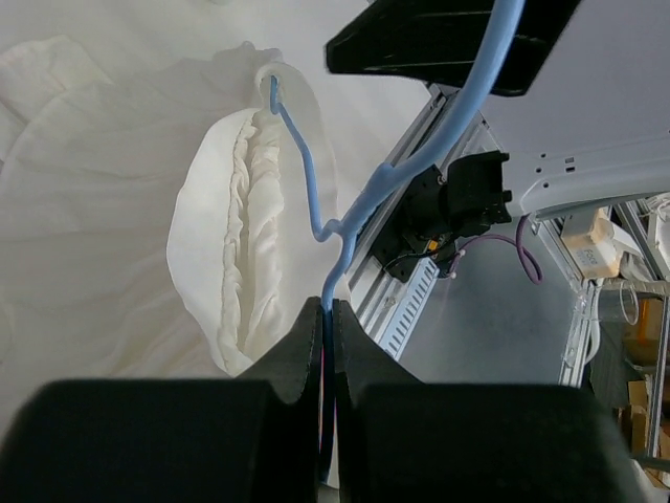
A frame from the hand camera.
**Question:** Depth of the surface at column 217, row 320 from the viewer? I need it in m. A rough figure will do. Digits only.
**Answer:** 0.20

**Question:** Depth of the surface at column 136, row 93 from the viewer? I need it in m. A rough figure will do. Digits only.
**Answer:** 0.37

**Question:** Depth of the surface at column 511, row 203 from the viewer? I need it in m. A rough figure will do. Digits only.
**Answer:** 0.44

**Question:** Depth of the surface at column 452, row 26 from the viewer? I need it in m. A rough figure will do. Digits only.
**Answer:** 0.15

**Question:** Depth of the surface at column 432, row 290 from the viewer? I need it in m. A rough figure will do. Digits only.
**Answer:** 0.59

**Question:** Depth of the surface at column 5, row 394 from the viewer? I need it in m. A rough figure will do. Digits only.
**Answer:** 0.28

